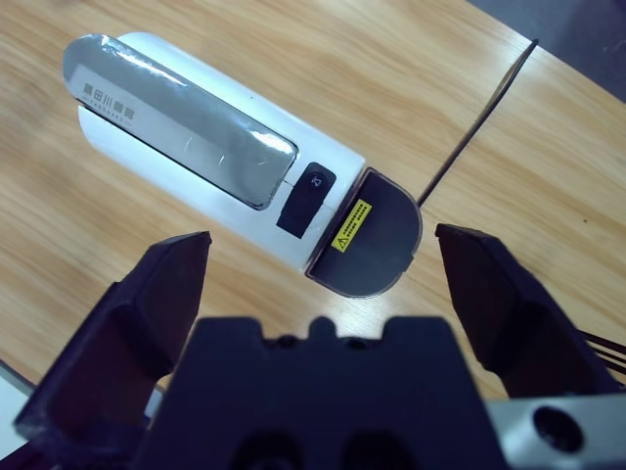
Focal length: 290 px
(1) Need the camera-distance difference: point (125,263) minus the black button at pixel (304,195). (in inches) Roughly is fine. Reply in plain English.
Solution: Along the viewing axis, point (125,263) lies beyond the black button at pixel (304,195) by 9 in.
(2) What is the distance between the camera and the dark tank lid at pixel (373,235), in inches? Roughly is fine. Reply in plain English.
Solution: From where the picture was taken, the dark tank lid at pixel (373,235) is about 9 in away.
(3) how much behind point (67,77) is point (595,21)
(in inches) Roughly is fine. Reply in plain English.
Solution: From the camera, point (595,21) is more distant than point (67,77) by 37 in.
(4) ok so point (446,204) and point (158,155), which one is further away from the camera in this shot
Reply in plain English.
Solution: Measured from the camera, the farther of point (446,204) and point (158,155) is point (446,204).
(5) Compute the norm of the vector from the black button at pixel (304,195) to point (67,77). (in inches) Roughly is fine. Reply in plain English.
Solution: From the black button at pixel (304,195) to point (67,77) it is 7 in.
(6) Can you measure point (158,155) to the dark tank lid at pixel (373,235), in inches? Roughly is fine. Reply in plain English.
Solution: Measured in 3D, the distance from point (158,155) to the dark tank lid at pixel (373,235) is 7 in.
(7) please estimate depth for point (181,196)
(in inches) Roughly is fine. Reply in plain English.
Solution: Seen from the camera, point (181,196) lies at a depth of 8 in.
